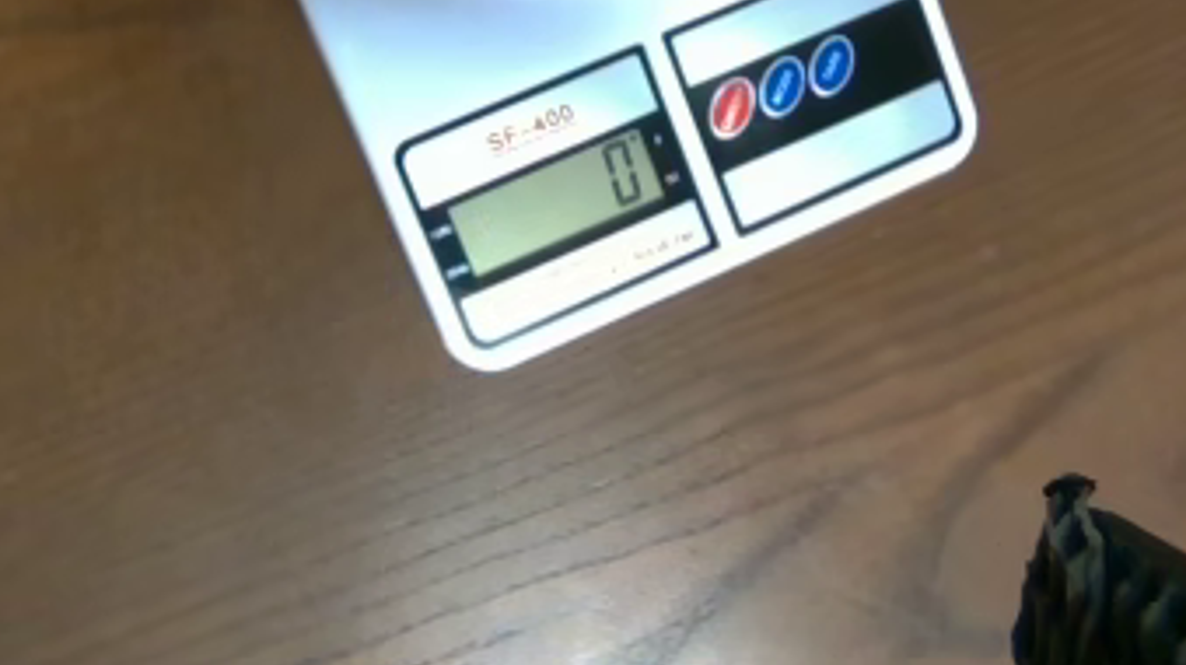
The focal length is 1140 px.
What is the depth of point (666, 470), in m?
0.300
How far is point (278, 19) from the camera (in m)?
0.297
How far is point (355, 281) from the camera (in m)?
0.295
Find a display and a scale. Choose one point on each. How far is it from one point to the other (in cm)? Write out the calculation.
Display: pixel (586, 187), depth: about 28.5 cm
Scale: pixel (641, 50), depth: about 28.5 cm
Offset across the image: about 3.7 cm
Depth offset = 28.5 - 28.5 = 0.0 cm
Total distance = sqrt(offset across the image^2 + depth offset^2) = sqrt(3.7^2 + 0.0^2) = 3.7 cm
